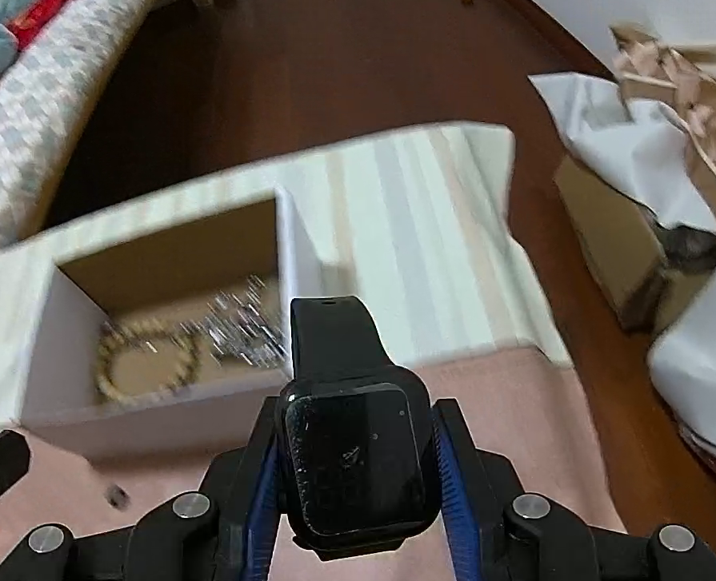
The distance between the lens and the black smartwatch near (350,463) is 0.097 meters.
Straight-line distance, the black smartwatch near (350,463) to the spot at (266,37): 1.744 meters.
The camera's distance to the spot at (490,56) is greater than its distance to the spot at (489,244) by 0.889 meters.
